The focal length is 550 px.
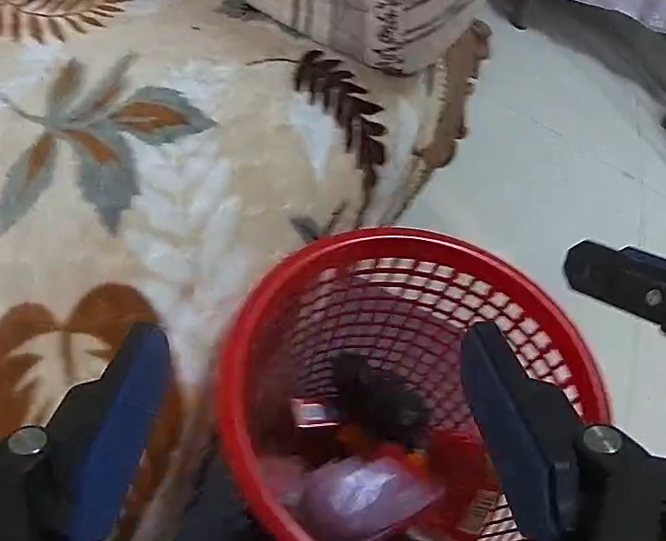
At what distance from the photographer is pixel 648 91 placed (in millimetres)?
1627

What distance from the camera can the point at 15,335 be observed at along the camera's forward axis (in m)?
0.22

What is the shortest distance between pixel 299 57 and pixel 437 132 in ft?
0.66

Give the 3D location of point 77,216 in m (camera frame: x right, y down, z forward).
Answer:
(-0.137, -0.026, 0.269)

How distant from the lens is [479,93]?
50.74 inches

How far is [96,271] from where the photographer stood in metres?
0.26

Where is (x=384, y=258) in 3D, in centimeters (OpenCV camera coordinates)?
(3.0, -0.7, 31.8)

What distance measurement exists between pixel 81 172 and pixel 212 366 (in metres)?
0.14

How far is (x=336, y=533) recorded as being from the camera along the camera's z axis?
11.57 inches

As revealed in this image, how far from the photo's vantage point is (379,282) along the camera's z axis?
33.0cm

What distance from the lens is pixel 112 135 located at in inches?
12.28

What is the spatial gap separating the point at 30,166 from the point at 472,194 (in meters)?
0.89

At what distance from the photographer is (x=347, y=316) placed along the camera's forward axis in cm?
34.3

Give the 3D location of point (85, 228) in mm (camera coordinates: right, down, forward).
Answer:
(-130, -19, 266)

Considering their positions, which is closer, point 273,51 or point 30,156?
point 30,156

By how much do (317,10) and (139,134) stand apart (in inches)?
6.98

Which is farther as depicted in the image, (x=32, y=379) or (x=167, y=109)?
(x=167, y=109)

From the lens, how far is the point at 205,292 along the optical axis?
0.28 meters

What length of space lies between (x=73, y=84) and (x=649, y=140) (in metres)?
1.57

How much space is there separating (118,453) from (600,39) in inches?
87.73

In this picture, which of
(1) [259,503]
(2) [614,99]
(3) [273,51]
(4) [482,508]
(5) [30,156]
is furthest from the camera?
(2) [614,99]

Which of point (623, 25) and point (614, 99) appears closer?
point (614, 99)

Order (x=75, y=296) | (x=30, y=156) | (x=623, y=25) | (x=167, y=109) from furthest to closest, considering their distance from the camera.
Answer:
(x=623, y=25) → (x=167, y=109) → (x=30, y=156) → (x=75, y=296)
